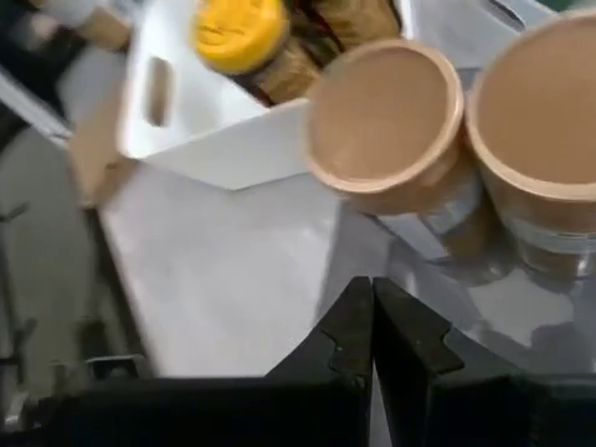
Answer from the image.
[request] What's the distance from my viewpoint to pixel 573,164?
1. 2 cm
2. 5 cm
3. 10 cm
[reply] 3
[request] which one closer to camera, pixel 4,251 or pixel 487,334?
1. pixel 487,334
2. pixel 4,251
[reply] 1
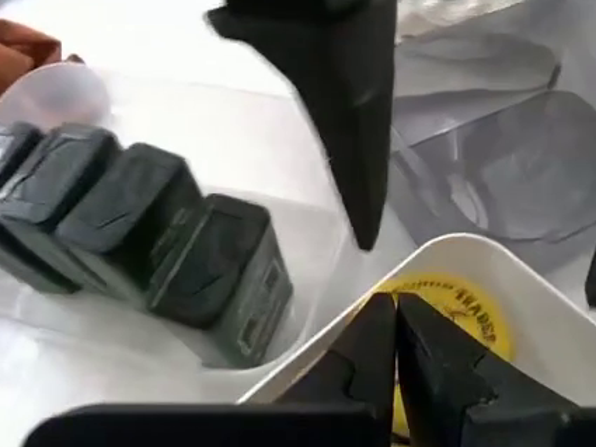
[request] What's the distance from my viewpoint to pixel 410,143?
1. 32 cm
2. 94 cm
3. 55 cm
[reply] 1
[request] which one closer to camera, pixel 579,301 or pixel 582,395?
1. pixel 582,395
2. pixel 579,301
[reply] 1
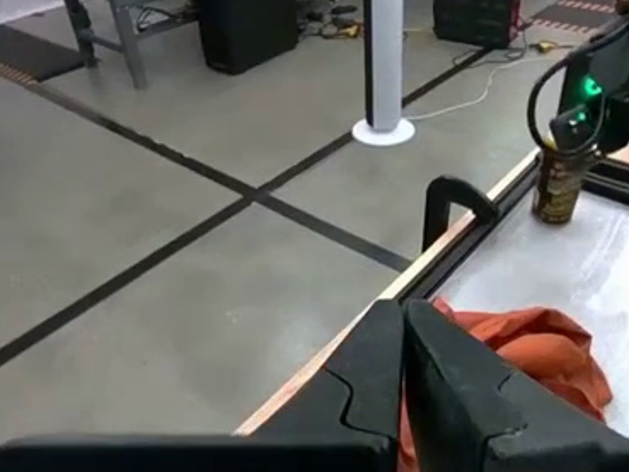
[request] What's the distance from my viewpoint to pixel 582,118?
1. 48 cm
2. 97 cm
[reply] 1
[request] which one closer to camera, pixel 319,188 or pixel 471,324?
1. pixel 471,324
2. pixel 319,188
[reply] 1
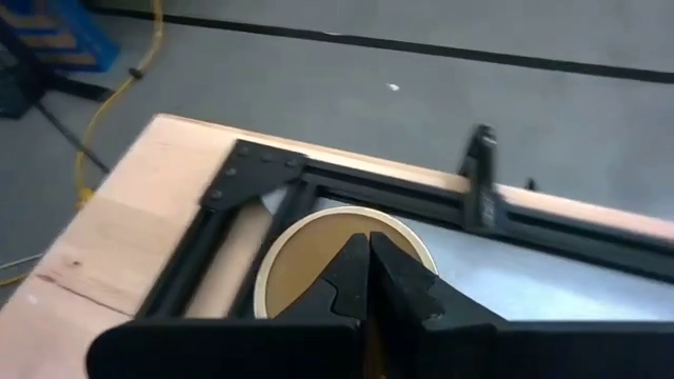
[request] What's the distance from my viewpoint to pixel 48,136?
1. 164 cm
2. 39 cm
3. 80 cm
[reply] 1
[request] which one closer to camera, pixel 135,181 or pixel 332,122?
1. pixel 332,122
2. pixel 135,181
[reply] 2
